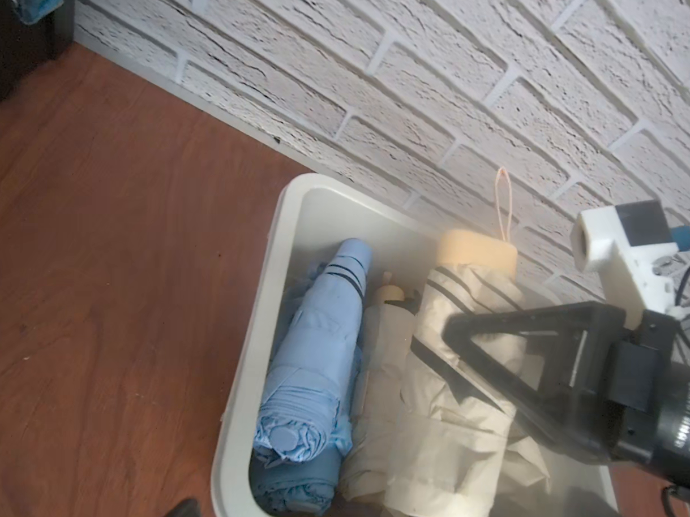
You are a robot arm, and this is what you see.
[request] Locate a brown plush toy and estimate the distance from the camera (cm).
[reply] This photo doesn't show any brown plush toy.
